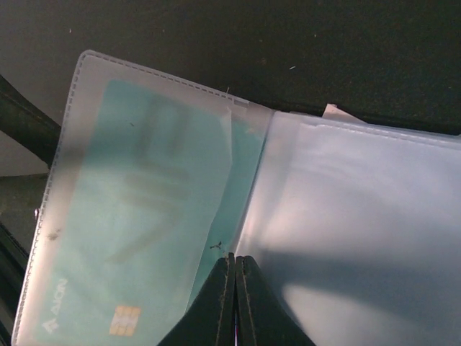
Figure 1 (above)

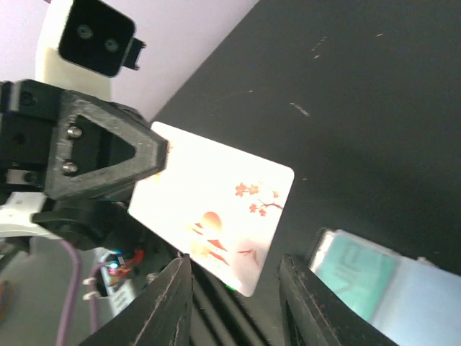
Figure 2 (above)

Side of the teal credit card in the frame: right.
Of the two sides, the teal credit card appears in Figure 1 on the left.
